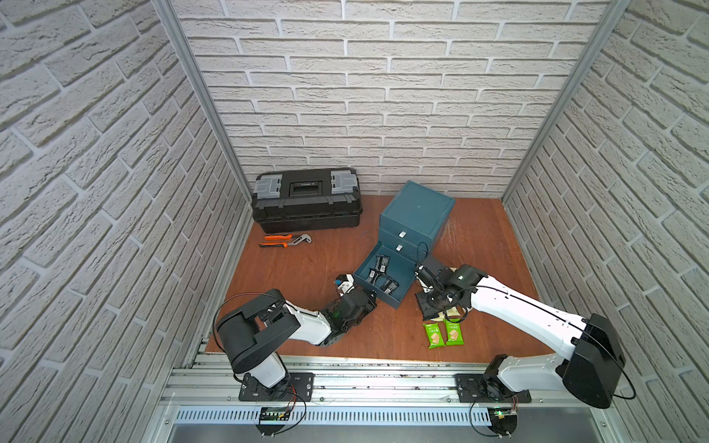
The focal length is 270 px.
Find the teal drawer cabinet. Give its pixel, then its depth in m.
(411, 225), 0.844 m
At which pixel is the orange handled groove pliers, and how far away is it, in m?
(290, 239), 1.070 m
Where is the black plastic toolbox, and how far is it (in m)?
(300, 200), 0.987 m
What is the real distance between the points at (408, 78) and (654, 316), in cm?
90.2
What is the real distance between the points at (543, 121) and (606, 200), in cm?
38.4
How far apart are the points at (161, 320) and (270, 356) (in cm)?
46.1
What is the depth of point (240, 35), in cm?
77.3
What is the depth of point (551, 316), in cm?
46.4
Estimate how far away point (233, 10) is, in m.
0.731
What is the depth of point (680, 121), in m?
0.567
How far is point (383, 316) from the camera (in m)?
0.891
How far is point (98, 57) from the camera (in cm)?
54.2
